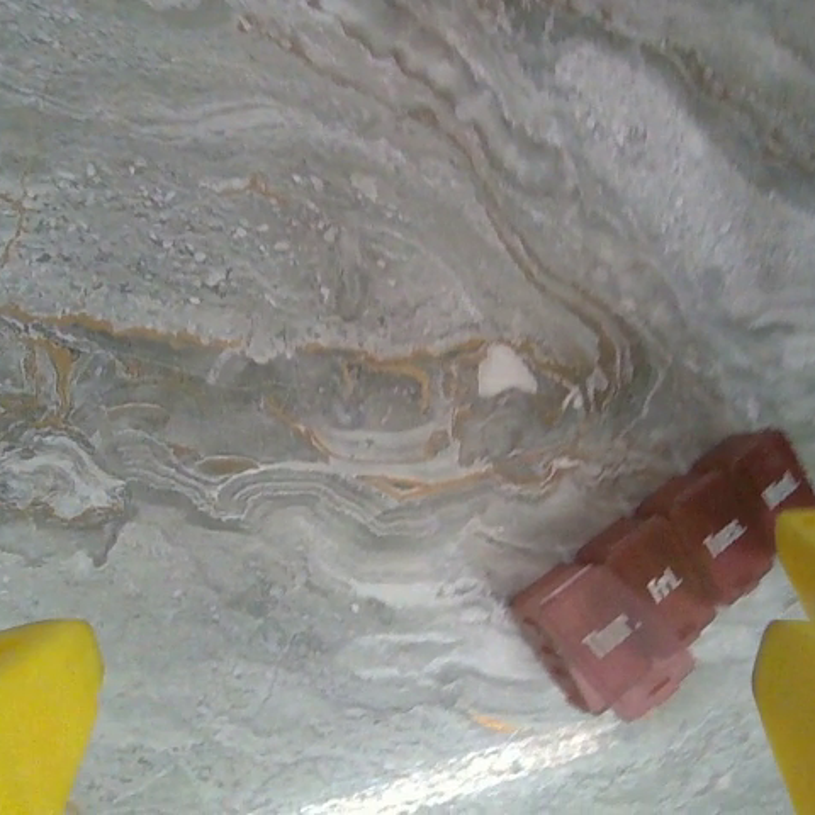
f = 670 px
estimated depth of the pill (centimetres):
22.5
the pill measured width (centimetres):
2.0
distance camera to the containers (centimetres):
21.0
